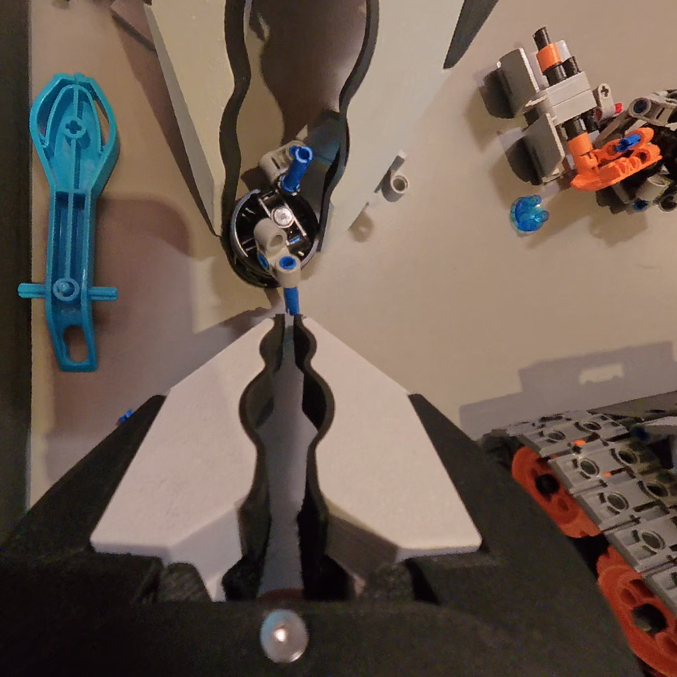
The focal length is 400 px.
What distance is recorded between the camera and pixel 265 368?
10.1cm

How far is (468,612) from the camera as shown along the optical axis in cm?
5.6

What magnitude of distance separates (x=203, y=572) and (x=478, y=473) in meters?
0.05

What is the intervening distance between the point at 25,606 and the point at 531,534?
0.251 feet

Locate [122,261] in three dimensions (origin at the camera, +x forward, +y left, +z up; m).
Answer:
(0.136, 0.078, 0.027)

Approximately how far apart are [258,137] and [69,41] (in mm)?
71

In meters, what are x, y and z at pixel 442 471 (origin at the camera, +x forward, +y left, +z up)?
(0.078, -0.019, -0.025)

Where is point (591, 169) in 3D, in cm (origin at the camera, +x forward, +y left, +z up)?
(19.8, -10.9, 7.4)

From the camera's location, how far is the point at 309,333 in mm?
119

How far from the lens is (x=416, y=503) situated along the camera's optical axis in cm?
7.1

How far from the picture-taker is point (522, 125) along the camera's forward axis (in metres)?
0.20

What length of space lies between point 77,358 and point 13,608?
0.10 metres

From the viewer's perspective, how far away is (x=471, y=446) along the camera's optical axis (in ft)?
0.28

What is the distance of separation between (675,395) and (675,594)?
106 mm

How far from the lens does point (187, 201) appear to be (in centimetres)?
14.6

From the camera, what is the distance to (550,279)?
202 millimetres

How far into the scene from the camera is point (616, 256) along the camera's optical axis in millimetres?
216
